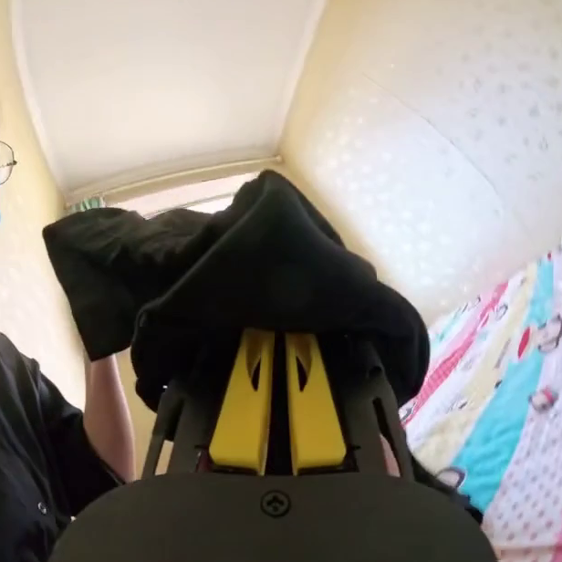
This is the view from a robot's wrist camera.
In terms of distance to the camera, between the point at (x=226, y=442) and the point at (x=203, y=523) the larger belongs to the point at (x=226, y=442).
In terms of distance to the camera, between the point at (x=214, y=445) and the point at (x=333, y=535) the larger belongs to the point at (x=214, y=445).
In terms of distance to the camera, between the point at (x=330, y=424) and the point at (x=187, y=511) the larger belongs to the point at (x=330, y=424).
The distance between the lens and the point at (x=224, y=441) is 0.057 meters.
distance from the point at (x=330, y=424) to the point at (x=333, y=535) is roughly 0.031 meters
